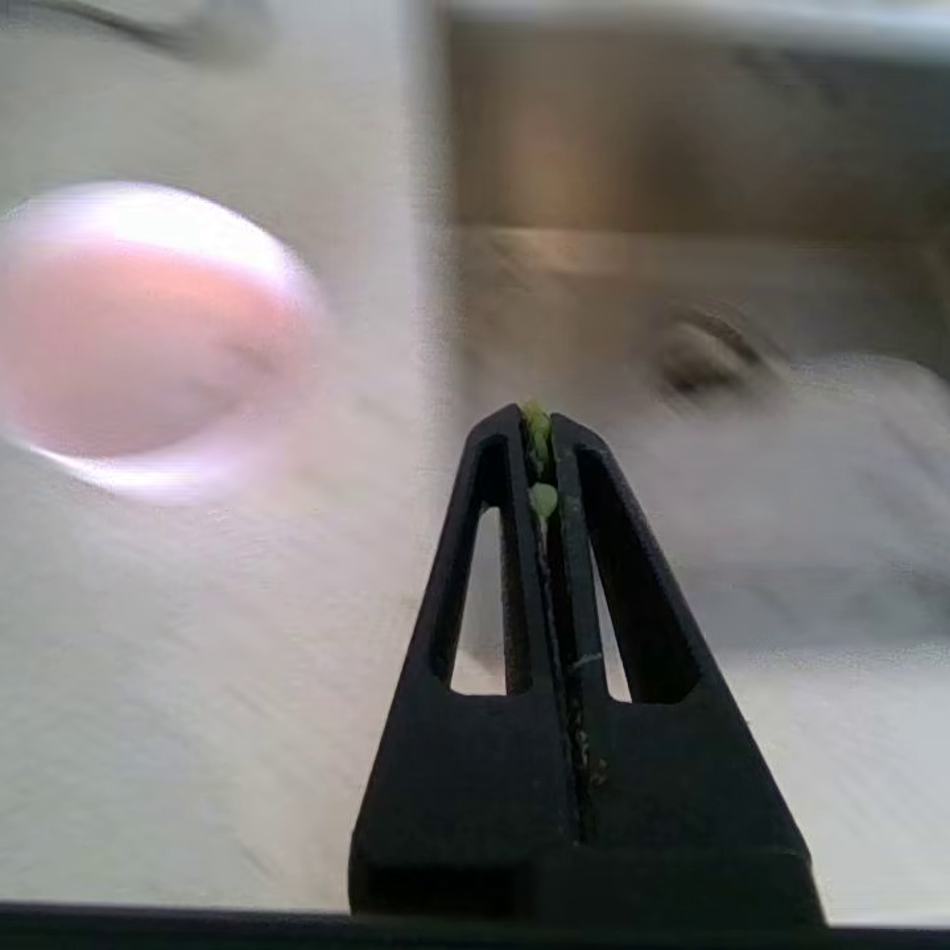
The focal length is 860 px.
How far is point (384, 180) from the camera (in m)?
0.432
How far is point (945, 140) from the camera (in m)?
0.647
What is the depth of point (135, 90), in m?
0.431
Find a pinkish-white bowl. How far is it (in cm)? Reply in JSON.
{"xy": [129, 335], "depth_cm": 35.4}
